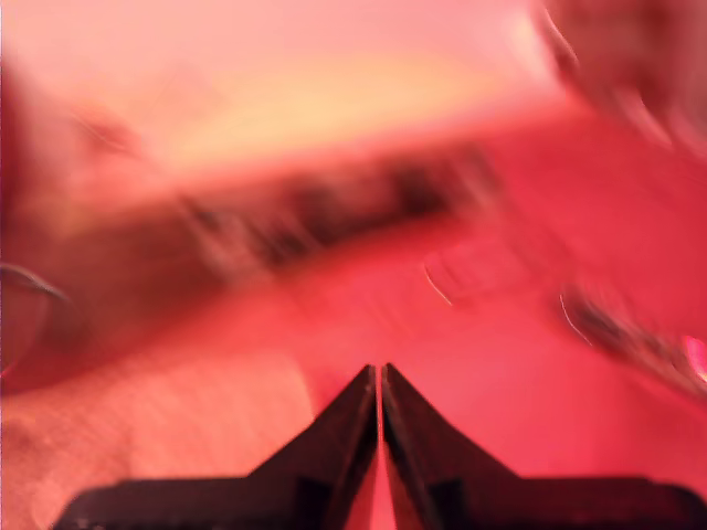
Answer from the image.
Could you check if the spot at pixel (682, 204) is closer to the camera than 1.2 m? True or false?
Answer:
true
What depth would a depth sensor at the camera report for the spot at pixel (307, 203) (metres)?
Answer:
0.480 m
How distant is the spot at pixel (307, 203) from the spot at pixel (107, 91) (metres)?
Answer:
0.207 m
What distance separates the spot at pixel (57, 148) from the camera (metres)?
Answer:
0.371 m
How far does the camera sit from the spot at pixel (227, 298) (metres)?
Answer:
0.444 m
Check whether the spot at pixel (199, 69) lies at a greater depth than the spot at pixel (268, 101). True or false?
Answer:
true
